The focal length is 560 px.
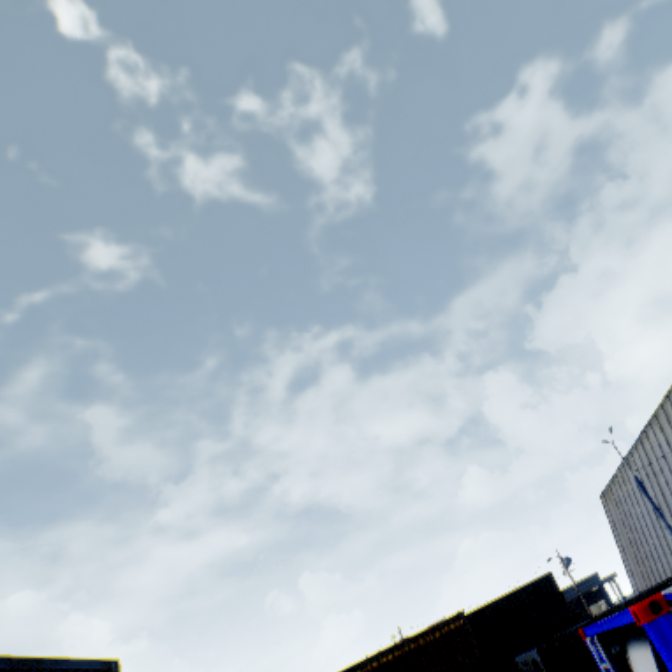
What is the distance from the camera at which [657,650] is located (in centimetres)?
385

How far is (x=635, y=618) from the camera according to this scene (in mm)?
3997

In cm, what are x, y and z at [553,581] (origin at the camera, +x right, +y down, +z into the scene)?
(1281, 1429, 3138)

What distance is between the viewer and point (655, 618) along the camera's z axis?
384cm

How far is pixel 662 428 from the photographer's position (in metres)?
33.1

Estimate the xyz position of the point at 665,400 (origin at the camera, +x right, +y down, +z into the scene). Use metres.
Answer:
(20.19, 3.93, 31.77)

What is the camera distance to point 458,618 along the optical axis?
2956 centimetres

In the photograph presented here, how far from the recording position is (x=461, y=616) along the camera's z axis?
29484 millimetres

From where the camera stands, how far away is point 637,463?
38.9 m

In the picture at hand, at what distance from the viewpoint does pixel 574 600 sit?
68.1 meters

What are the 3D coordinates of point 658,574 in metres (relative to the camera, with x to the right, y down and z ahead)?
(24.10, 17.72, 38.92)

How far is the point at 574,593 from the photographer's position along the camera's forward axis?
210ft
